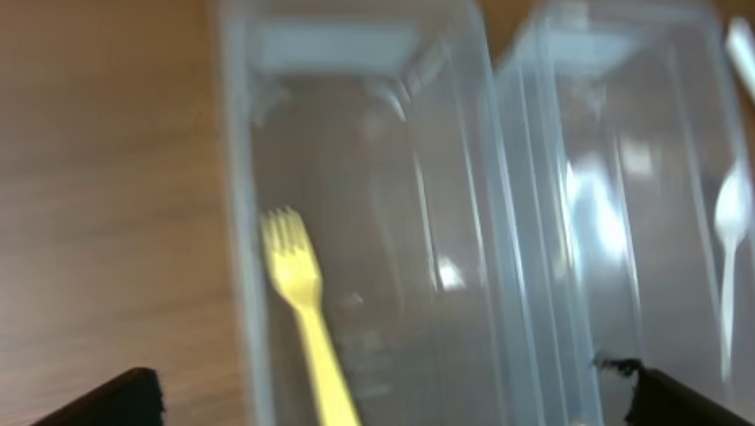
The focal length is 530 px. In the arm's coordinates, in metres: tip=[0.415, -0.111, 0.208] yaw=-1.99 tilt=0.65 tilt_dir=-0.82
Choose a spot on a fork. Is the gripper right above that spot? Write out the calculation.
Fork: at (294, 273)
Spot straight below the gripper: (286, 314)
Offset right in the image ≈ 0.004 m
Offset up in the image ≈ 0.024 m
Image right, in the arm's axes = (cos(yaw), sin(yaw)) = (cos(-1.99), sin(-1.99)) = (-0.407, -0.913)
Image up, in the arm's axes = (-sin(yaw), cos(yaw)) = (0.913, -0.407)
Move = offset right · image right + offset up · image up = 0.004 · (-0.407, -0.913) + 0.024 · (0.913, -0.407) = (0.020, -0.013) m
Target = tip + move = (0.415, -0.111) + (0.020, -0.013) = (0.435, -0.124) m
Length of the move = √(0.020² + (-0.013)²) = 0.024 m
Lined up (within 0.02 m)? 0.024 ≥ 0.02, so no
